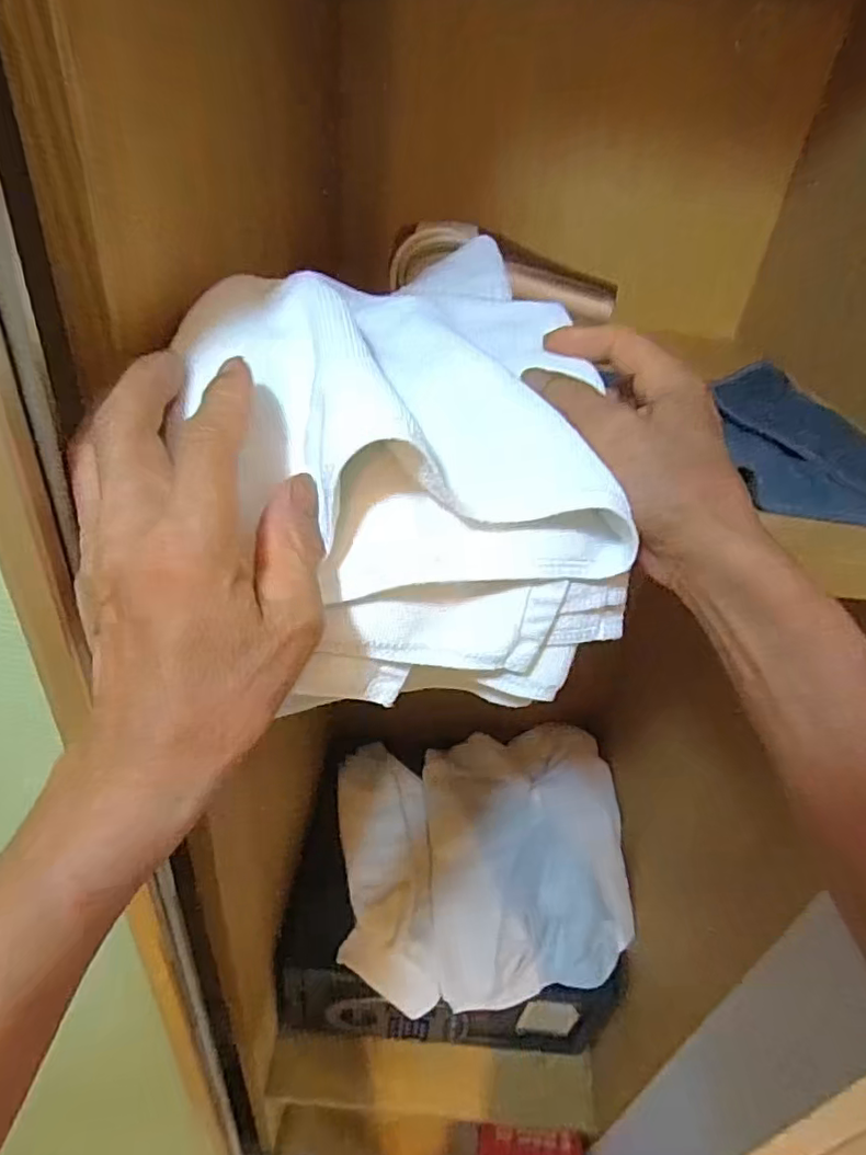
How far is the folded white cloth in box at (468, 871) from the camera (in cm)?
86.3
